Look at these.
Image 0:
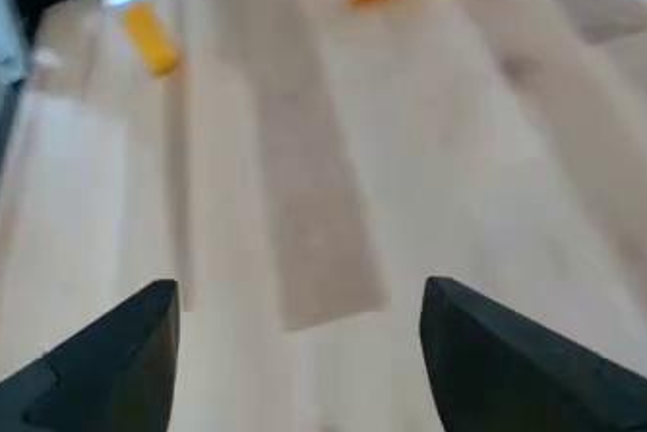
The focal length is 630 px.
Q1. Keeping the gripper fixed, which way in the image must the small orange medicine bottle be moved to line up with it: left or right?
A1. Right.

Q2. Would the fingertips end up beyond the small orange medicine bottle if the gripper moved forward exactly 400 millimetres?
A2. Yes.

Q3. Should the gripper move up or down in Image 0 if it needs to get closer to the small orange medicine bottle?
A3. Up.

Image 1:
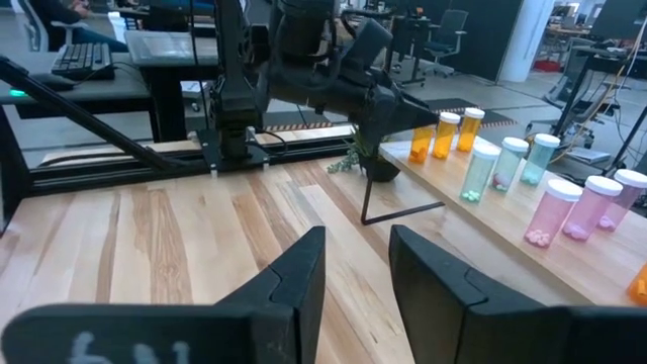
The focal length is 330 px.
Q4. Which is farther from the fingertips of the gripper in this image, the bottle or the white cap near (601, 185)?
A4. The white cap.

